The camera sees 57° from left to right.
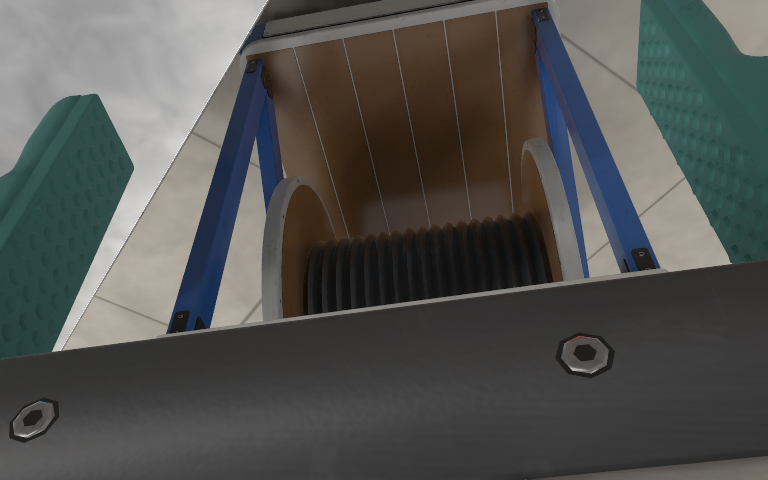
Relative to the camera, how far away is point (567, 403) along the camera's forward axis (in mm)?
57

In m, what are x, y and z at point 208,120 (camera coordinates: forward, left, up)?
(1.488, 0.368, 0.250)

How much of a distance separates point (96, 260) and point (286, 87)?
29.04 inches

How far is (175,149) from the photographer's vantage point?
52.1cm

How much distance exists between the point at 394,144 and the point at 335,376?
1.301 m

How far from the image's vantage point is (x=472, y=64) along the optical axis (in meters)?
1.241

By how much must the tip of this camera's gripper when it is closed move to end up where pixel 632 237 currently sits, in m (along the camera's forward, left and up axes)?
(0.590, -0.262, -0.029)

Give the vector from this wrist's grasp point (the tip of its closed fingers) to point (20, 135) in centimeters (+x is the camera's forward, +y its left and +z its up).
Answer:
(36.3, 25.8, 4.4)

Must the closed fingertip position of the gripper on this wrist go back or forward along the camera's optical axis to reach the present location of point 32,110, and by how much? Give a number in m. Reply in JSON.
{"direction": "forward", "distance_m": 0.349}

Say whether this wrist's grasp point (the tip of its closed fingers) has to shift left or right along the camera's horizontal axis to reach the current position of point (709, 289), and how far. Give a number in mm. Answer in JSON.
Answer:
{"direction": "right", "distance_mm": 33}

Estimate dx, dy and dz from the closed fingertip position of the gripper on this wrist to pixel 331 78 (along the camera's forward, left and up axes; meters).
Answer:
(1.108, 0.089, 0.254)

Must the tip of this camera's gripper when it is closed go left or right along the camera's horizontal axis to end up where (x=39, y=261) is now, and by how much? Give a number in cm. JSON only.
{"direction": "left", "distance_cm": 5.5}

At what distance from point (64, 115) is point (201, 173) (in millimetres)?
1480

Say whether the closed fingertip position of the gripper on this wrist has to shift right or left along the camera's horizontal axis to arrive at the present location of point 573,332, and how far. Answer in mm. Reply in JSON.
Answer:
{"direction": "right", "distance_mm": 20}

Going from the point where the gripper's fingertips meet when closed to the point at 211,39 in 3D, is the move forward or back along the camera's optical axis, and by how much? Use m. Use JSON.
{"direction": "forward", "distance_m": 0.315}

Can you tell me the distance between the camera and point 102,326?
6.259 feet

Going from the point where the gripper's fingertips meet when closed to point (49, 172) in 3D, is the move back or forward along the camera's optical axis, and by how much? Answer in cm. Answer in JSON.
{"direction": "back", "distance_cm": 2.1}

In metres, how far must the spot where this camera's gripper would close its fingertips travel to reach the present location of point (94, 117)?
0.056

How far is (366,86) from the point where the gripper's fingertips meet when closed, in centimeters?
114.5

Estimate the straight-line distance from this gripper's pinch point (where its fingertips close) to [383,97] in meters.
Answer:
1.156
